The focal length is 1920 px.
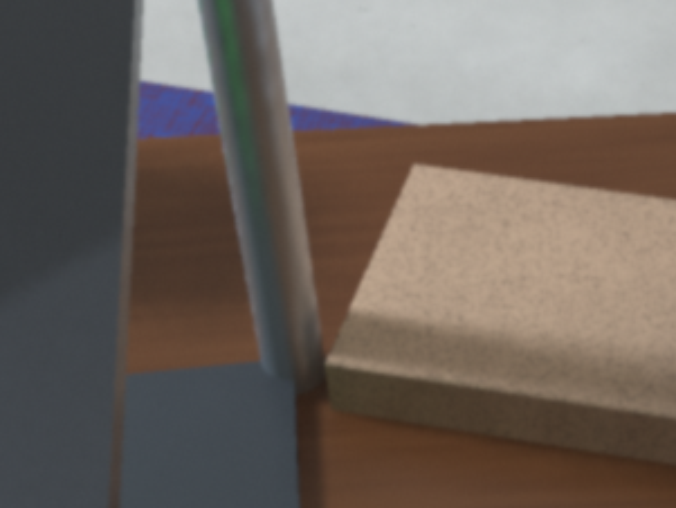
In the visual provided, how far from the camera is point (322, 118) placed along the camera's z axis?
0.731 m

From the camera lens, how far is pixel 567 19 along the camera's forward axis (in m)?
1.992

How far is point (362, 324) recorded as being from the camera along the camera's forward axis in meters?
0.611

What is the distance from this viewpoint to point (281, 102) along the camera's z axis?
0.551 meters

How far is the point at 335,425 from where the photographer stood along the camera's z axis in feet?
2.000
